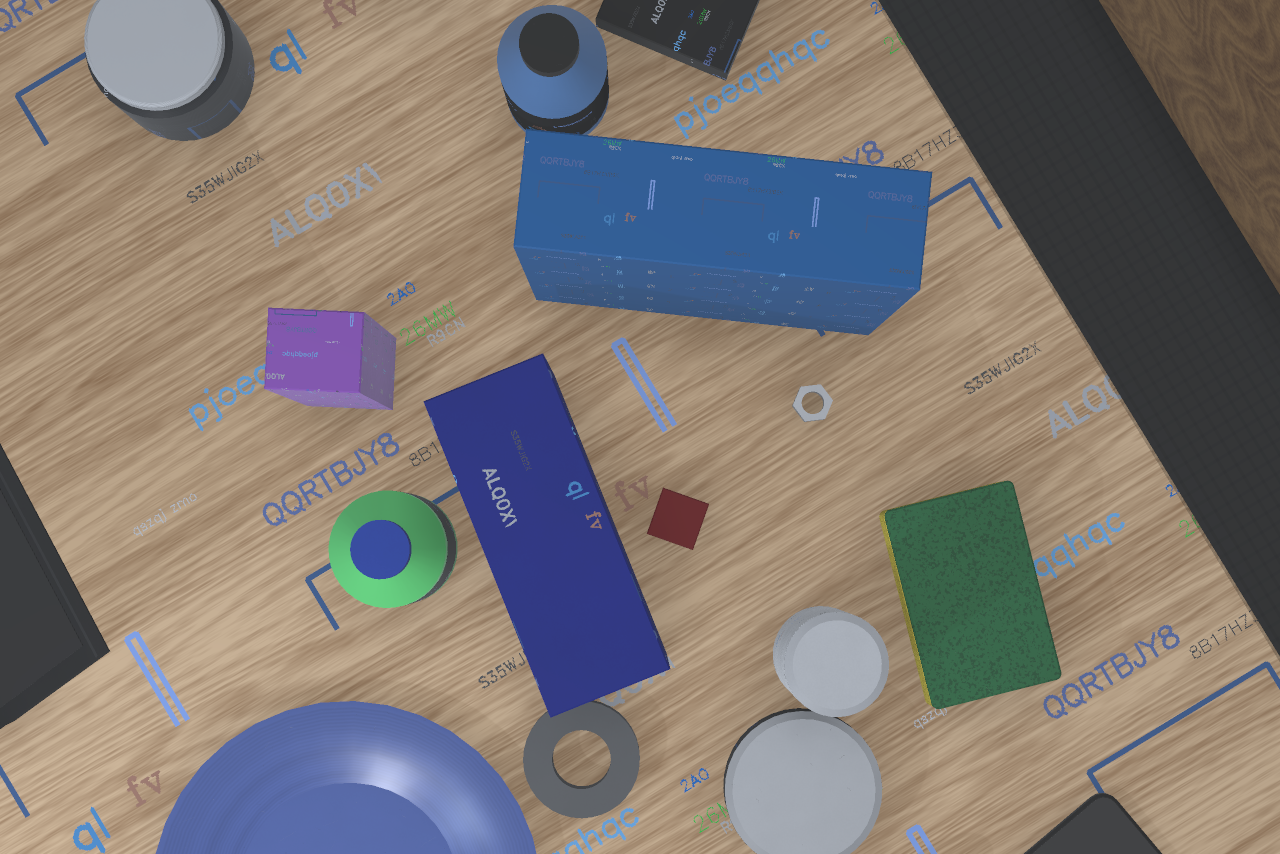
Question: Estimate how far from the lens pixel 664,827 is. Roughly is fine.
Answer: ~5 ft.

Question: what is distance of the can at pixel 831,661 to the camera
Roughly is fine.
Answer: ~5 ft.

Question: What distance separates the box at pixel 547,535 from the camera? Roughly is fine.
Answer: ~5 ft.

